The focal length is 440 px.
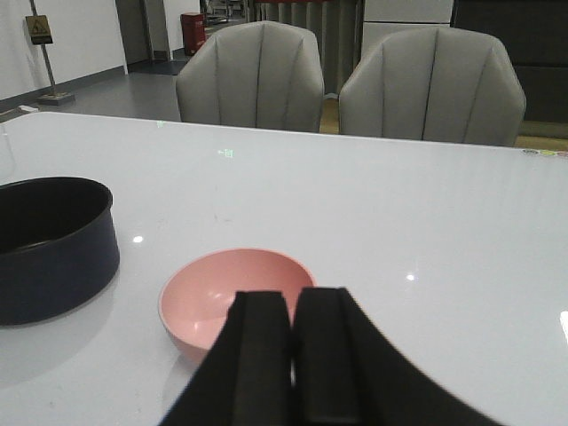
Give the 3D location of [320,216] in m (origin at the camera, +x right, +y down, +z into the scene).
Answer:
(0.054, 0.019, 0.601)

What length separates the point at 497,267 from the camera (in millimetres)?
491

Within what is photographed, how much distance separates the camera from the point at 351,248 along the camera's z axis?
1.735 ft

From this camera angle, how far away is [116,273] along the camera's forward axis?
19.29 inches

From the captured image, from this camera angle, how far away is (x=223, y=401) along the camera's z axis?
7.3 centimetres

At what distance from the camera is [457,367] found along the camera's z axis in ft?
1.211

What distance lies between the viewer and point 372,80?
3.912 ft

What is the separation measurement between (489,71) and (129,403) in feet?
3.625

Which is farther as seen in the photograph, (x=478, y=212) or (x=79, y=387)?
(x=478, y=212)

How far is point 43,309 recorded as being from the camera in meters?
0.421

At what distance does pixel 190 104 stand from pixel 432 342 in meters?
1.111

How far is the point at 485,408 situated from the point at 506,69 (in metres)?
0.967

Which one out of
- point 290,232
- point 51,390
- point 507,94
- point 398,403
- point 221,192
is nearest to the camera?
point 398,403

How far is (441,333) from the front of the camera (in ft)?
1.324

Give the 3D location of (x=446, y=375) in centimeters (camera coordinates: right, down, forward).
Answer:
(13.6, 14.3, 36.2)

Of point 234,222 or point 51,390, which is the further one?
point 234,222

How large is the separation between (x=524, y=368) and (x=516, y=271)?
14.5 cm
